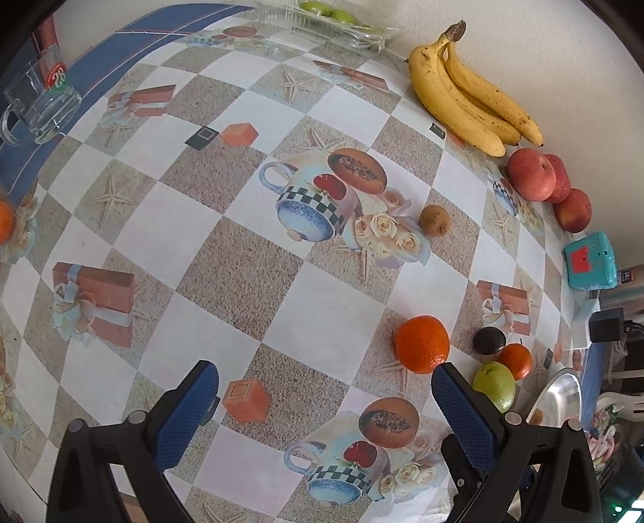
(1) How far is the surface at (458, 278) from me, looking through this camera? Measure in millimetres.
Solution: About 201mm.
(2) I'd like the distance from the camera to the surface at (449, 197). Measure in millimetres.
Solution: About 221mm.
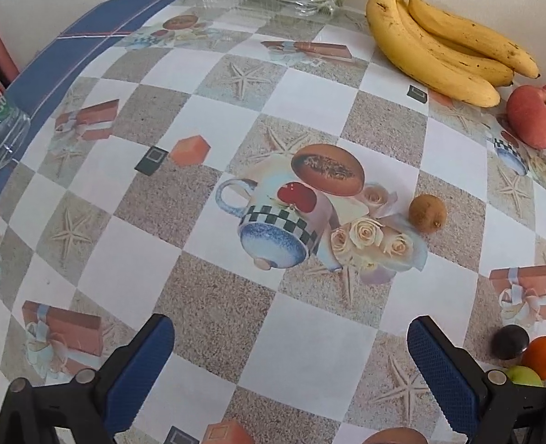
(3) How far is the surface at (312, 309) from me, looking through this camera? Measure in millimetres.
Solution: About 160mm.
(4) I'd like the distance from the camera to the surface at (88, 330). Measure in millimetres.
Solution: About 154mm.
